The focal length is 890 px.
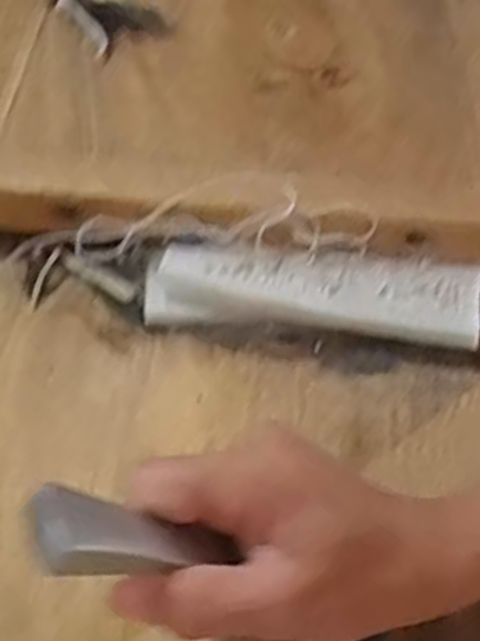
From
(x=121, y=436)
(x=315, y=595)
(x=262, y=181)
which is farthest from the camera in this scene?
(x=262, y=181)

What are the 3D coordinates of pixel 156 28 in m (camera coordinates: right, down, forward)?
(-0.044, -0.151, 0.497)

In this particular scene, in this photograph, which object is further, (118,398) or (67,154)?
(67,154)

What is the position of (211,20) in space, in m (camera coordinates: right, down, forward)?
(-0.015, -0.159, 0.506)

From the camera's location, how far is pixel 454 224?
401mm

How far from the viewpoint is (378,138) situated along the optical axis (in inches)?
17.57

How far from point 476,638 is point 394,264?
0.571ft

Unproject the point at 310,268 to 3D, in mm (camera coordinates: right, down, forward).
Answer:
(32, -22, 410)

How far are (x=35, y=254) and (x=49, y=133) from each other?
0.190 feet

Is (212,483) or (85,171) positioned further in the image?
(85,171)

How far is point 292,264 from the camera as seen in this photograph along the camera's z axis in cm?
41.0

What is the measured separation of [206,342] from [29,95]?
0.15 m

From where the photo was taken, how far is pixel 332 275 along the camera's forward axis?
1.337ft

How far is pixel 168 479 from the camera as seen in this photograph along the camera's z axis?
257mm

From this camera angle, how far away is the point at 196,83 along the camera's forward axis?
0.47m

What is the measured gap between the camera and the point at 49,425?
0.38 metres

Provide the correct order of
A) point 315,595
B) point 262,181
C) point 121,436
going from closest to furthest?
point 315,595
point 121,436
point 262,181

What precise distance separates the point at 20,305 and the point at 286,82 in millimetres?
179

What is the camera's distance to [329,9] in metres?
0.51

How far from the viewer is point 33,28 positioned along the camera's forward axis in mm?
489

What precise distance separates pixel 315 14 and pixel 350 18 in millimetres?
19

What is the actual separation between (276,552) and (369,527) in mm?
30
